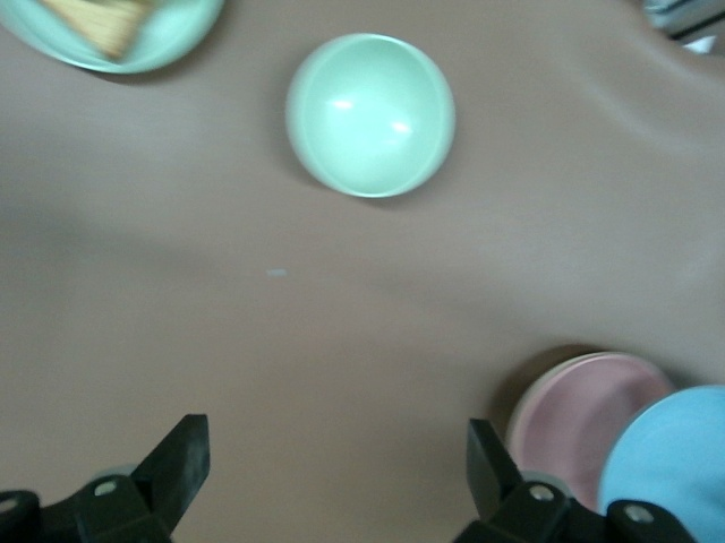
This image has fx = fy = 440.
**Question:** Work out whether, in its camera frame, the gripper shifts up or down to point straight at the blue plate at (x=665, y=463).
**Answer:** Should be down.

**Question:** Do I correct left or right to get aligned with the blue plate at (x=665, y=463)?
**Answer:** Right.

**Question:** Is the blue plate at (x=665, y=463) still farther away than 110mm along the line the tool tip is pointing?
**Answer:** Yes.

